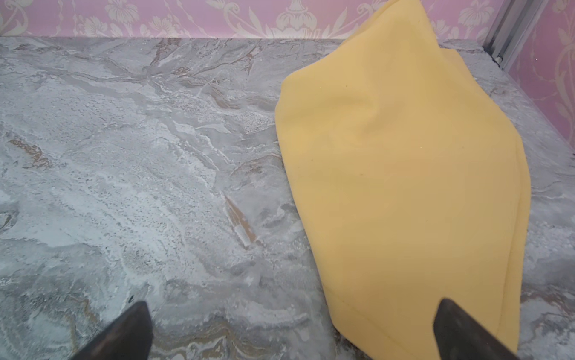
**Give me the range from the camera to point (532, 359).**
roughly 17.9 centimetres

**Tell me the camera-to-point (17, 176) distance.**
roughly 26.8 centimetres

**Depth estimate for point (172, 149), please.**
roughly 28.6 centimetres

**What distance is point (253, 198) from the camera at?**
roughly 25.0 centimetres

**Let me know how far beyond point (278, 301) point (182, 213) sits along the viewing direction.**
roughly 4.1 centimetres

